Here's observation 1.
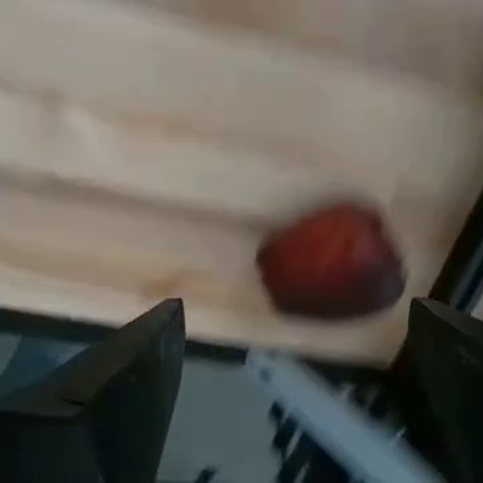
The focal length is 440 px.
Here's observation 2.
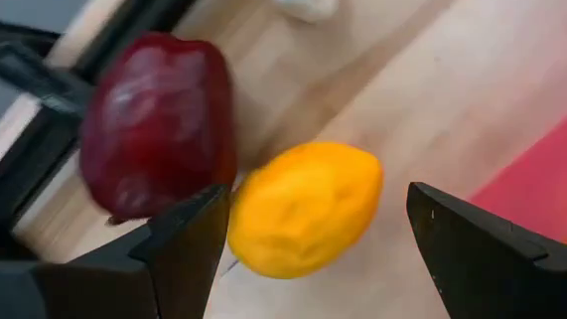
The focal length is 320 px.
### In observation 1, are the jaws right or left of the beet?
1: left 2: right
1: left

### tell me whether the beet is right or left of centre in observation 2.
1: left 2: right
1: left

